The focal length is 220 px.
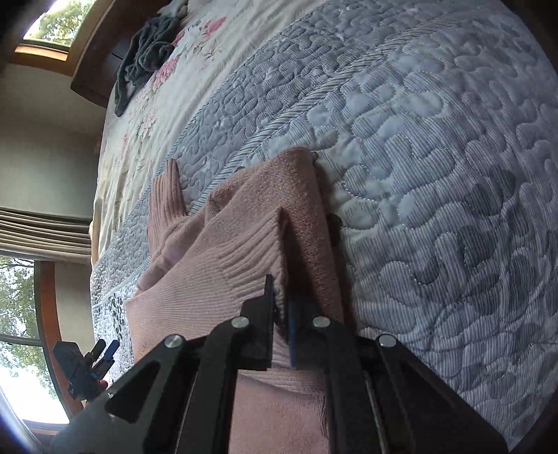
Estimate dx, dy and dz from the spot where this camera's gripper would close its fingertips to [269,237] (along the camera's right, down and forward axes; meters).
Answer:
(-0.007, -0.031, 0.001)

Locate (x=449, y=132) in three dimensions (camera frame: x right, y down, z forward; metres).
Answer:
(0.099, -0.056, 0.086)

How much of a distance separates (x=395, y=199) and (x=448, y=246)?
4.1cm

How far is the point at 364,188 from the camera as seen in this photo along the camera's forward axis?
0.122 metres

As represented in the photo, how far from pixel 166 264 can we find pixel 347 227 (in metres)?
0.256

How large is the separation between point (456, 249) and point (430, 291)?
0.026 meters

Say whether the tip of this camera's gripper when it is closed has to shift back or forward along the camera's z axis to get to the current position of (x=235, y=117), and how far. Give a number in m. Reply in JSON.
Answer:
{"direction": "forward", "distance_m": 0.092}

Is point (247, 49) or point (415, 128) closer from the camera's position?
point (415, 128)

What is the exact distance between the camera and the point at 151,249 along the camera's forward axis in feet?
1.059

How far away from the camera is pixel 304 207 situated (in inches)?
5.01

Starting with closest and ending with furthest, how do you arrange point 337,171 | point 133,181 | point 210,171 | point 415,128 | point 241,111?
1. point 415,128
2. point 337,171
3. point 241,111
4. point 210,171
5. point 133,181

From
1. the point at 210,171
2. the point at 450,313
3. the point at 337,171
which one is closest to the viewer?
the point at 450,313

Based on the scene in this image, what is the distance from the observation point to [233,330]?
7.5 centimetres

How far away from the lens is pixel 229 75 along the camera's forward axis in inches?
9.87

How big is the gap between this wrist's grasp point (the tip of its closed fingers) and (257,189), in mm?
68

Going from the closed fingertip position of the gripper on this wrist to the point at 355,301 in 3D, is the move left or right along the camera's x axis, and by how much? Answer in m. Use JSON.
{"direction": "right", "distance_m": 0.044}

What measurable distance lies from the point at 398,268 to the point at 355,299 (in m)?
0.032

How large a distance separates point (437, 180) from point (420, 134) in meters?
0.030

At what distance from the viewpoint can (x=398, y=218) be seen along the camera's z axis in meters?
0.107

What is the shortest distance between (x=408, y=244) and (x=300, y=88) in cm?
15.9

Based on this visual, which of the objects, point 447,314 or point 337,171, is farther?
point 337,171

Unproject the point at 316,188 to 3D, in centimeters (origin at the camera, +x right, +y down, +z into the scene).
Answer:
(2.4, -2.6, 13.4)

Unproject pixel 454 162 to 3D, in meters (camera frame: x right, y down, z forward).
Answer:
(0.097, -0.036, 0.085)

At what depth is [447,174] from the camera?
0.288 ft

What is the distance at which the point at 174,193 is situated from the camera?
0.284 m

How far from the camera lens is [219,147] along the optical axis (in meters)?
0.237
